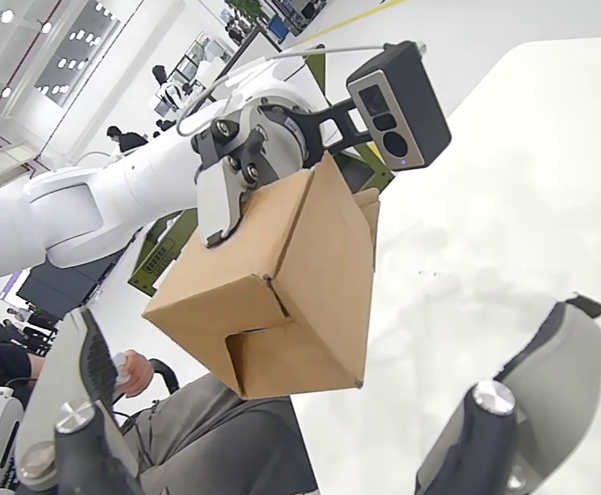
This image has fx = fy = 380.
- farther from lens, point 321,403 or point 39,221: point 321,403
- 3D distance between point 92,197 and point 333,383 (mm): 351
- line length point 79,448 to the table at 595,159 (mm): 461
